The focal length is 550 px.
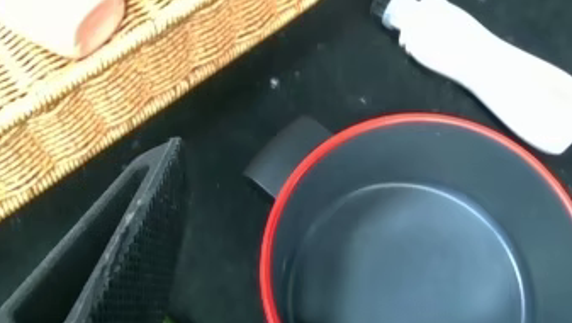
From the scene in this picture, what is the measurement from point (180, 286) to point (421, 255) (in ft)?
0.43

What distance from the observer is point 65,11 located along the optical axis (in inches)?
12.94

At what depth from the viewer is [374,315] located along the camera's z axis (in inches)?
11.27

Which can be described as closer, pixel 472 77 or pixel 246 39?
pixel 472 77

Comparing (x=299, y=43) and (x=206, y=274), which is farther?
(x=299, y=43)

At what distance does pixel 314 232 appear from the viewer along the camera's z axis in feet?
1.01

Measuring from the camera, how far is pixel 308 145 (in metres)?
0.26

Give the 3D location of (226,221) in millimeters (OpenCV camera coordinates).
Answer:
(-32, 34, 312)

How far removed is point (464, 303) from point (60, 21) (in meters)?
0.28

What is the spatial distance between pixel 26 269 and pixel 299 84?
0.609 ft

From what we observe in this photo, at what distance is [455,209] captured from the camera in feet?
1.00

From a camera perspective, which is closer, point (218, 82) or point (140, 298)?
point (140, 298)

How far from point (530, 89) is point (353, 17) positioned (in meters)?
0.13

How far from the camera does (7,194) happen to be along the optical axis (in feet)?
1.01

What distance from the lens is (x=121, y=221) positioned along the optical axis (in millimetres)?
96

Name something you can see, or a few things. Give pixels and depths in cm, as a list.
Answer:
- white bottle (494, 65): 31.3 cm
- pot (430, 281): 29.2 cm

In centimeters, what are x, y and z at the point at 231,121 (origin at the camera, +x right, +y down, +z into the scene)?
(-3.2, -2.4, 34.0)

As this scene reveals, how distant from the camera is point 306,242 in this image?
304 mm
